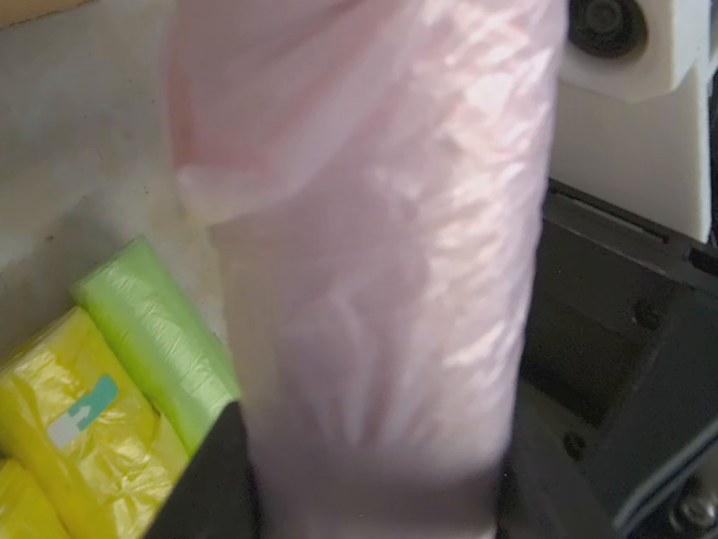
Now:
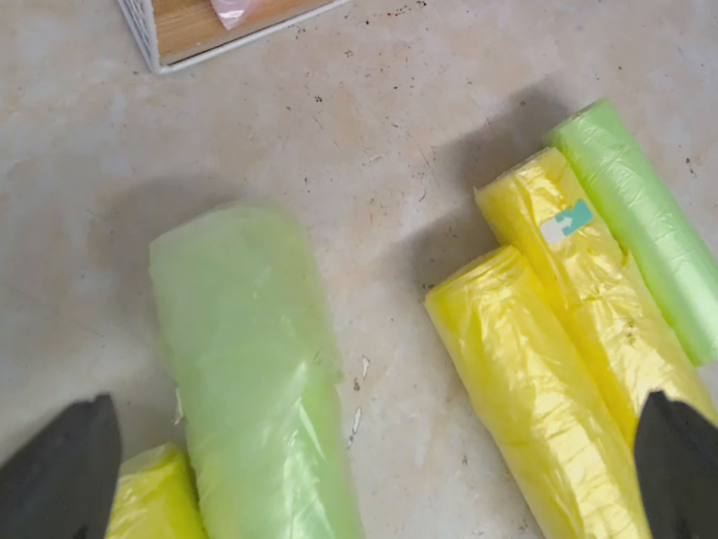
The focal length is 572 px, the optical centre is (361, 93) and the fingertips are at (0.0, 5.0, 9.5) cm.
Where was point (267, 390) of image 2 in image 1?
out of view
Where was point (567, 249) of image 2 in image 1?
[82, 448]
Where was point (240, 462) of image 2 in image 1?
out of view
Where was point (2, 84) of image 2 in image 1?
out of view
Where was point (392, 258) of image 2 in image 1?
out of view
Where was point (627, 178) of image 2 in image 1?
[163, 330]
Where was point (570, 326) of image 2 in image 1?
out of view
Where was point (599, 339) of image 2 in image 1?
out of view
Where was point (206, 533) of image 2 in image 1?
out of view
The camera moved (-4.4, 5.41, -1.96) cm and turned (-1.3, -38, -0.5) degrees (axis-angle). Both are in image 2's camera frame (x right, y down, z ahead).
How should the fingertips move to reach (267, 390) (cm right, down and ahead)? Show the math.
In image 1: out of view, so can't triangulate
Depth ≈ 21.0 cm
Right of the camera ≈ -3.5 cm
Down from the camera ≈ 10.2 cm
Offset = (right, down, depth) - fingertips = (-3.5, 10.2, 21.0) - (0.0, 5.0, 9.5) = (-3.5, 5.2, 11.5) cm
Between the fingers? no
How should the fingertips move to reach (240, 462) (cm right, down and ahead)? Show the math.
In image 1: out of view, so can't triangulate
Depth ≈ 20.2 cm
Right of the camera ≈ -4.3 cm
Down from the camera ≈ 12.2 cm
Offset = (right, down, depth) - fingertips = (-4.3, 12.2, 20.2) - (0.0, 5.0, 9.5) = (-4.3, 7.2, 10.7) cm
Between the fingers? no
